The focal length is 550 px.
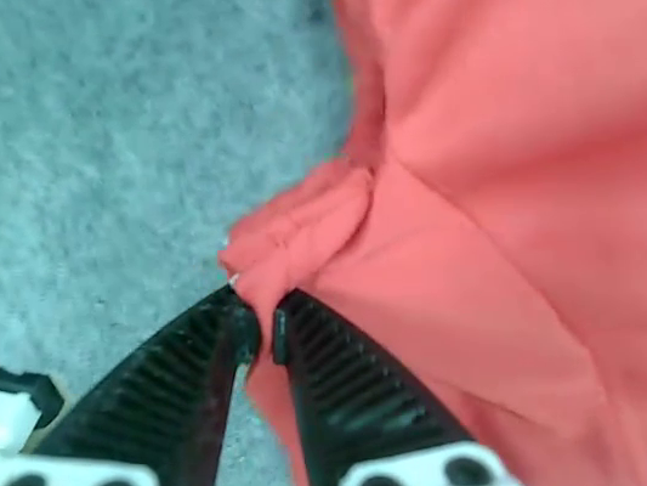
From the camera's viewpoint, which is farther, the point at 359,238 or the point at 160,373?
the point at 359,238

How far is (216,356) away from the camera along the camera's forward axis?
0.11 m

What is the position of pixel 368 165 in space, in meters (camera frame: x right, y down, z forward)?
(0.011, -0.019, 0.133)

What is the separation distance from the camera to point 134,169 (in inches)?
5.40

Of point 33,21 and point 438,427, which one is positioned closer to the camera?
point 438,427

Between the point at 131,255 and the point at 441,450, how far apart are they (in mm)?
99

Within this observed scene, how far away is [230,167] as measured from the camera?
0.14 metres

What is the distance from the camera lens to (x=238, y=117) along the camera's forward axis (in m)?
0.13

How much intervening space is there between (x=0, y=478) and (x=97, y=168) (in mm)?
82

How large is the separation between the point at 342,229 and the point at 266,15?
5.3 centimetres

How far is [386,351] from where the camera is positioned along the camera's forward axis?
10.8cm

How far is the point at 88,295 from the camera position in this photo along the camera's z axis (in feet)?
0.51

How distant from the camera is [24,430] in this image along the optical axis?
0.541ft

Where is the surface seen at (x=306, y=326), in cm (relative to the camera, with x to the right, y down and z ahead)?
(-0.4, 1.8, 11.9)

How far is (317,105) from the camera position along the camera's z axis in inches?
5.16

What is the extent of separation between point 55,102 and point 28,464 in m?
0.09

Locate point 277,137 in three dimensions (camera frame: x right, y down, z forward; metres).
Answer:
(-0.011, -0.026, 0.135)

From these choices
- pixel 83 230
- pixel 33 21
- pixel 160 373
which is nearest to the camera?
pixel 160 373

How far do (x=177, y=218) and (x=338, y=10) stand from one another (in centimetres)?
6.6

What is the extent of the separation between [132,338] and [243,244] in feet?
0.17

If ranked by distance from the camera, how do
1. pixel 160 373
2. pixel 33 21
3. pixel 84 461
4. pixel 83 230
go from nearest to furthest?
pixel 84 461
pixel 160 373
pixel 33 21
pixel 83 230

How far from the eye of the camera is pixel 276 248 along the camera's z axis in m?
0.14

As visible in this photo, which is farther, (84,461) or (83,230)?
(83,230)
